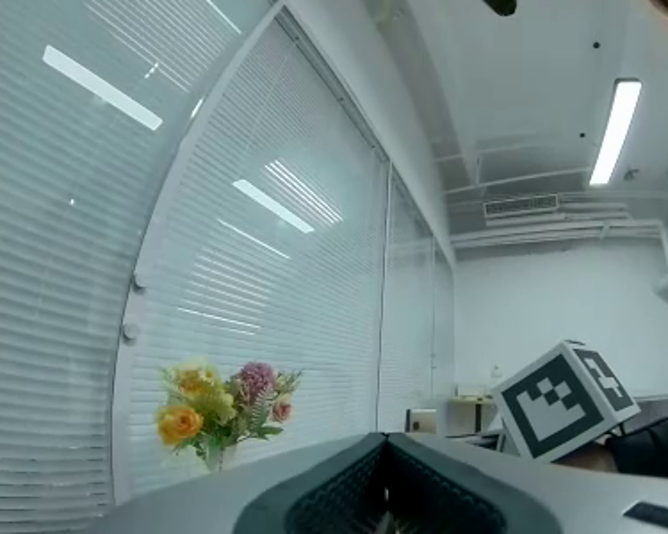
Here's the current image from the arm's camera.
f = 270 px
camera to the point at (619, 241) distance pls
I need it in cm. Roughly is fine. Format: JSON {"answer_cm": 232}
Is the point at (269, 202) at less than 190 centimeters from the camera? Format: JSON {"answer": true}
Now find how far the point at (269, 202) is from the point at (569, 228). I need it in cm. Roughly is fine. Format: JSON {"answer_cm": 330}
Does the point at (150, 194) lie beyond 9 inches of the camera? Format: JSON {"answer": true}
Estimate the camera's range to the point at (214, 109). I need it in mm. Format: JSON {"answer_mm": 676}
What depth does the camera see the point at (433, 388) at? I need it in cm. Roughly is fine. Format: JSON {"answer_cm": 205}
